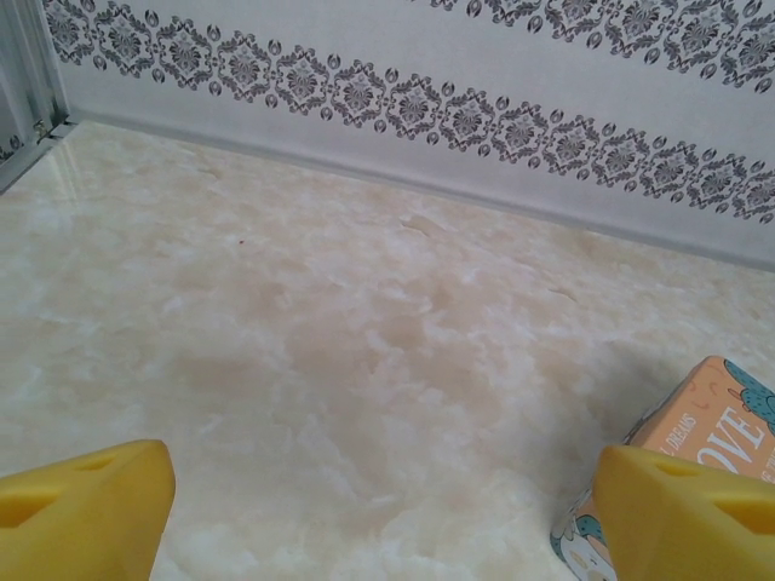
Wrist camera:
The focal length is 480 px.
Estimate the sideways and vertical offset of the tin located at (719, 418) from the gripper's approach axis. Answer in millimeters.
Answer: The gripper should go 212 mm to the right and 128 mm down.
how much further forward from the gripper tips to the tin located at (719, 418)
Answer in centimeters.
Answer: Approx. 16.4 cm.
